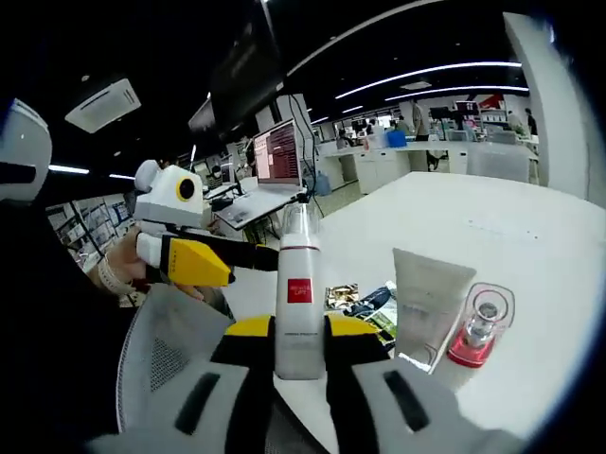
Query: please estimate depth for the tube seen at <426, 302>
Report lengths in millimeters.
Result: 109 millimeters
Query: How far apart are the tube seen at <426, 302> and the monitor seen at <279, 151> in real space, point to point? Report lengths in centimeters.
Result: 65.6 centimeters
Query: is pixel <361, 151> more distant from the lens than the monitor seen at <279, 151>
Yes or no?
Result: Yes
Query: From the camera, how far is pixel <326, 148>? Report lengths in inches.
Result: 139.4 inches
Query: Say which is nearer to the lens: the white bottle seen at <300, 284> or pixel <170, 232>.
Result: The white bottle seen at <300, 284>
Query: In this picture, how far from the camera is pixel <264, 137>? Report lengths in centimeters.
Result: 72.6 centimeters
